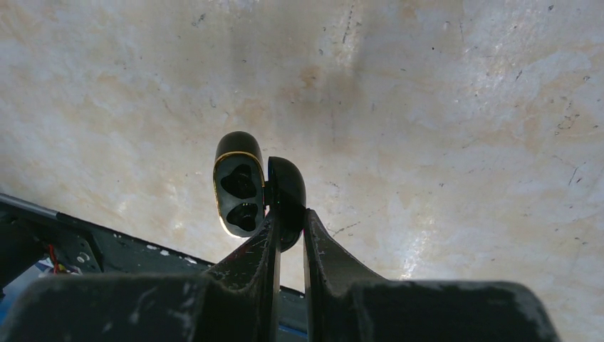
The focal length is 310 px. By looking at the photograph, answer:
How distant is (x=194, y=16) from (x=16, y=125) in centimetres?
23.8

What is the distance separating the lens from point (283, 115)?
0.20 m

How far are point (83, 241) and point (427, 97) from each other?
390mm

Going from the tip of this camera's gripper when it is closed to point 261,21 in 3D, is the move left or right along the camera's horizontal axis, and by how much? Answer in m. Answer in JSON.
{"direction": "left", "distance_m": 0.019}

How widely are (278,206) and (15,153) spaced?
1.106 feet

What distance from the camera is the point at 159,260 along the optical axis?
34.1 cm

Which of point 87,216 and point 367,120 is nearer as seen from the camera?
point 367,120

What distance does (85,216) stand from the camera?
1.114 ft

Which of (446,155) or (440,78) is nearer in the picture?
(440,78)

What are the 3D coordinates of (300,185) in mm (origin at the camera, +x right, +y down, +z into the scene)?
(-1, 5, 133)

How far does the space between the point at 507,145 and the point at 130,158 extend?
10.96 inches

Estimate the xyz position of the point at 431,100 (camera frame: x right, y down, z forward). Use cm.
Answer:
(7.0, -4.0, 16.6)

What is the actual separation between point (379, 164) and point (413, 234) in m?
0.06

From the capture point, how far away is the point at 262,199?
146 mm

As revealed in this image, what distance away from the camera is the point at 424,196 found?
0.657 ft

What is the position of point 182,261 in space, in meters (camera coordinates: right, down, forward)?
(-0.127, 0.094, 0.327)

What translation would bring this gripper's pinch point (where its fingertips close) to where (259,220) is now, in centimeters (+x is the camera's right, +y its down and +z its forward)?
(-1.7, 0.3, 0.3)

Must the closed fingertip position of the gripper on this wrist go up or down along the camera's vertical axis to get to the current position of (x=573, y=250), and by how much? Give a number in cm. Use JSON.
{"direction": "down", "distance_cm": 2.8}

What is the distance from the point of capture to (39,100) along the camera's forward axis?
25.8 centimetres

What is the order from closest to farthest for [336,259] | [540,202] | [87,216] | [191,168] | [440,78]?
[336,259], [440,78], [540,202], [191,168], [87,216]

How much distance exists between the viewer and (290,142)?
20.7cm

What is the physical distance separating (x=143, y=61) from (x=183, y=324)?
21.9 cm

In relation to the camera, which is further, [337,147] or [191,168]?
[191,168]

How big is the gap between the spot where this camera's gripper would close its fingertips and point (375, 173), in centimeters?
7.7

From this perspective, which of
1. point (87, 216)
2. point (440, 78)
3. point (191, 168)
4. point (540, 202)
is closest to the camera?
point (440, 78)

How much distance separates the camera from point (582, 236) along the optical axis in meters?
0.18

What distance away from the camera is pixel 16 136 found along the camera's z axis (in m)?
0.30
